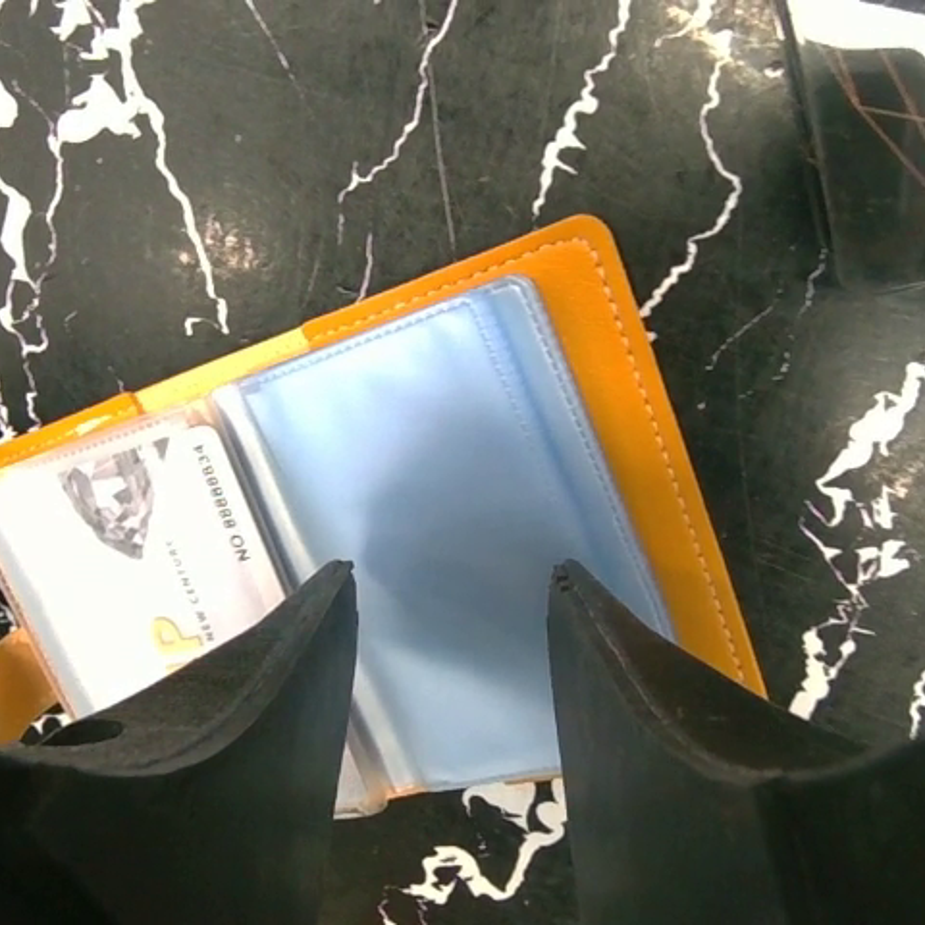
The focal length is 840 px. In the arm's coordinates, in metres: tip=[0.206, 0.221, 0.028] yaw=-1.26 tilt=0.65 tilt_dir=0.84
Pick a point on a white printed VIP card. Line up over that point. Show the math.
White printed VIP card: at (132, 559)
Spot straight below the gripper: (467, 557)
Gap right in the image ≈ -0.072 m
Gap up in the image ≈ -0.008 m
Image right, in the arm's axes = (cos(yaw), sin(yaw)) = (cos(-1.26), sin(-1.26)) = (0.306, -0.952)
Image up, in the arm's axes = (-sin(yaw), cos(yaw)) = (0.952, 0.306)
Move = gap right · image right + gap up · image up = -0.072 · (0.306, -0.952) + (-0.008) · (0.952, 0.306) = (-0.030, 0.066) m
Goal = tip + move = (0.206, 0.221) + (-0.030, 0.066) = (0.176, 0.287) m
Length of the move = √((-0.030)² + 0.066²) = 0.072 m
Lined up before moving (within 0.02 m)? 0.072 ≥ 0.02, so no
